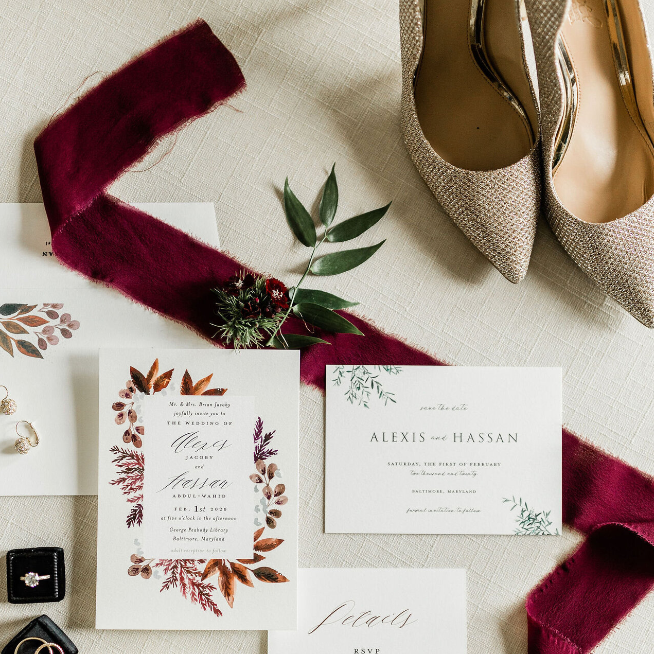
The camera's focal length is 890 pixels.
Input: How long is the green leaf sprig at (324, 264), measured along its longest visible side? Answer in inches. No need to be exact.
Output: Approx. 3 in.
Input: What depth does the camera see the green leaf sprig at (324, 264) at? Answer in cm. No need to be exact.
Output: Approx. 41 cm.
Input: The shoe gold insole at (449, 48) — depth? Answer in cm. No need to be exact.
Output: Approx. 41 cm.
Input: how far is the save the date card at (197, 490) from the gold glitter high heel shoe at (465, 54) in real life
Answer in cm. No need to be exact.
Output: Approx. 24 cm.
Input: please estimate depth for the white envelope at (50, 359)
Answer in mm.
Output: Approx. 408 mm.
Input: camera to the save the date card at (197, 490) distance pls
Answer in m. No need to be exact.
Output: Approx. 0.40 m.
